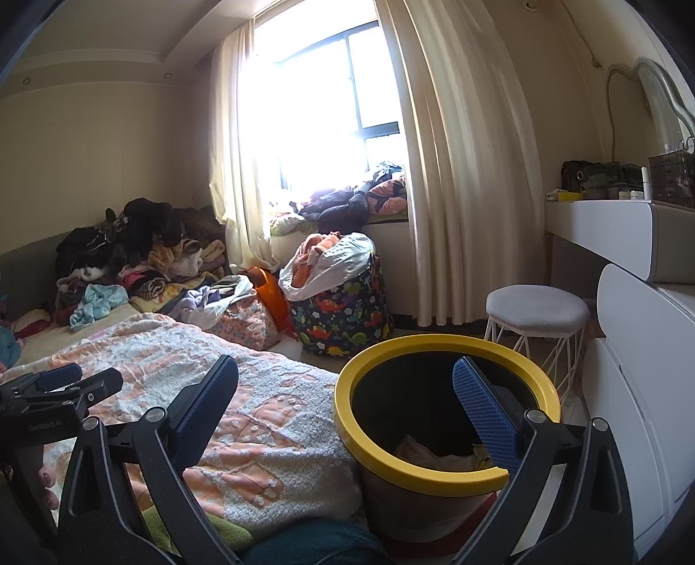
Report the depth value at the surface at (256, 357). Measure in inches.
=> Looks like 17.6 in.
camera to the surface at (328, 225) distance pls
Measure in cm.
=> The depth is 156.9 cm.
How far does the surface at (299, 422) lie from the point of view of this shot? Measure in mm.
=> About 297 mm.
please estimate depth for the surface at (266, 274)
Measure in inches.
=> Close to 67.6 in.
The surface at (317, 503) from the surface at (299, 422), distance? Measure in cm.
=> My estimate is 10.8 cm.
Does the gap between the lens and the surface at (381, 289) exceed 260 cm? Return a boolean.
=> False
